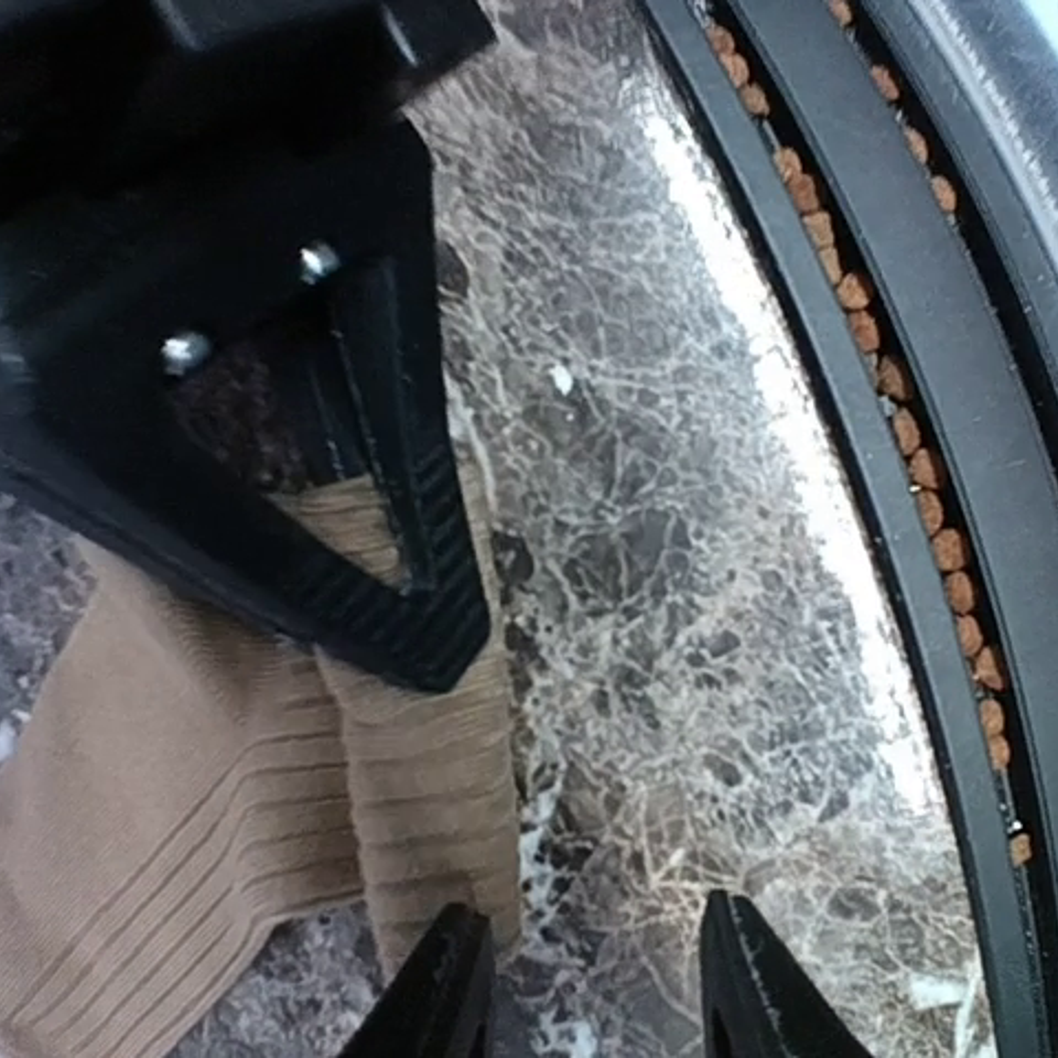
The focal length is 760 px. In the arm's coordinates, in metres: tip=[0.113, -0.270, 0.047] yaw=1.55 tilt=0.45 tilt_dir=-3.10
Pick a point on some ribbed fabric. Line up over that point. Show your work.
Ribbed fabric: pixel (206, 787)
Going straight down, the gripper lands at: (603, 836)
Gap right in the image ≈ -0.079 m
Gap up in the image ≈ 0.006 m
Image right, in the arm's axes = (cos(yaw), sin(yaw)) = (cos(1.55), sin(1.55)) = (0.021, 1.000)
Image up, in the arm's axes = (-sin(yaw), cos(yaw)) = (-1.000, 0.021)
Move = gap right * image right + gap up * image up = -0.079 * (0.021, 1.000) + 0.006 * (-1.000, 0.021) = (-0.008, -0.079) m
Target = tip + move = (0.113, -0.270) + (-0.008, -0.079) = (0.105, -0.349) m
Length of the move = sqrt((-0.008)^2 + (-0.079)^2) = 0.079 m
Lined up before moving (within 0.02 m)? 0.079 >= 0.02, so no
